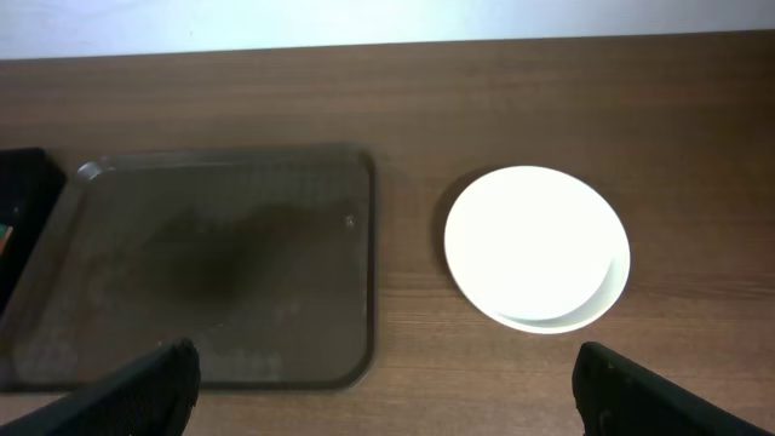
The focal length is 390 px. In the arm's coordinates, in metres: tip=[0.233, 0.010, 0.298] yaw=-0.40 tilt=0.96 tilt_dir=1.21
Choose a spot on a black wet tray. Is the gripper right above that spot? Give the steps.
Black wet tray: pixel (206, 246)
Where the gripper would land: (404, 423)
Gap right in the image: about -0.231 m
Gap up in the image: about 0.185 m
Image right, in the arm's axes = (cos(yaw), sin(yaw)) = (cos(-0.40), sin(-0.40)) = (0.921, -0.389)
Image up, in the arm's axes = (-sin(yaw), cos(yaw)) = (0.389, 0.921)
Move = gap right * image right + gap up * image up = -0.231 * (0.921, -0.389) + 0.185 * (0.389, 0.921) = (-0.141, 0.260) m
Target = tip + move = (0.233, 0.010) + (-0.141, 0.260) = (0.092, 0.270) m
Length of the move = sqrt((-0.141)^2 + 0.260^2) = 0.296 m
Lined up (within 0.02 m)? 0.296 >= 0.02, so no
